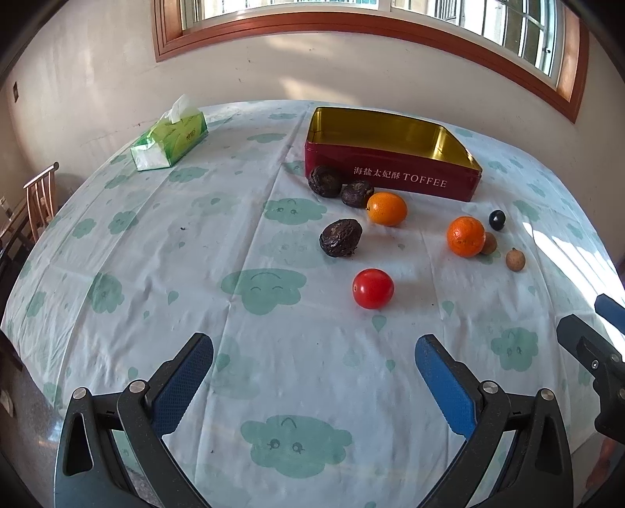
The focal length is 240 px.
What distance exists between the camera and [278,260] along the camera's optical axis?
0.210m

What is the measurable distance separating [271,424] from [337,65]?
789mm

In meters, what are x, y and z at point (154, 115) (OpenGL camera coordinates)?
(-0.642, 0.600, -0.670)

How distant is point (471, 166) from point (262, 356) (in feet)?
1.148

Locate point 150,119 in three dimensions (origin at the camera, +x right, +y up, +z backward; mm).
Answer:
(-669, 596, -683)

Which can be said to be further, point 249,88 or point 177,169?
point 249,88

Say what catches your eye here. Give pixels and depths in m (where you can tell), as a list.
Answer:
- wooden chair (38, 195)
- green tissue box (168, 143): 0.302 m
- empty red toffee tin (394, 177): 0.265 m
- dark round fruit (497, 220): 0.235 m
- red tomato (373, 288): 0.165 m
- clouded tablecloth (249, 250): 0.216 m

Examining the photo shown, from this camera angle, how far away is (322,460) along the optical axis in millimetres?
113

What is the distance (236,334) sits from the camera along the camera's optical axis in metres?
0.167

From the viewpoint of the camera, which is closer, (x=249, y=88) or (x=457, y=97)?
(x=457, y=97)

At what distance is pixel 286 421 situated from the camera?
0.425ft

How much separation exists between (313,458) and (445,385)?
3.87 inches

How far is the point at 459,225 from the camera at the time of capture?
0.198m

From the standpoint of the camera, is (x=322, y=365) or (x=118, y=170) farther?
(x=118, y=170)

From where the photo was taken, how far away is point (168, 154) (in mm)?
310

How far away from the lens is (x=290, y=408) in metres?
0.135

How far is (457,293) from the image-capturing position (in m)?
0.189

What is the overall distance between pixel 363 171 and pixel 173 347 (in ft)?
0.871
